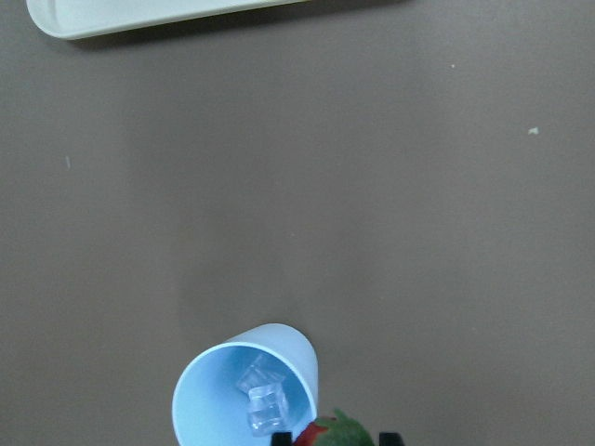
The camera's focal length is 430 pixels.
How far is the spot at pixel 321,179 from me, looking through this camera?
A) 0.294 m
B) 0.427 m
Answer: A
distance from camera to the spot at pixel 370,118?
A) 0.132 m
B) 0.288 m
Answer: B
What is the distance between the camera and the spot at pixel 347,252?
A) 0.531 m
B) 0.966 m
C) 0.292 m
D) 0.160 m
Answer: C
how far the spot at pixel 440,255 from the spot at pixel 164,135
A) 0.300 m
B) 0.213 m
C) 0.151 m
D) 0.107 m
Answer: B
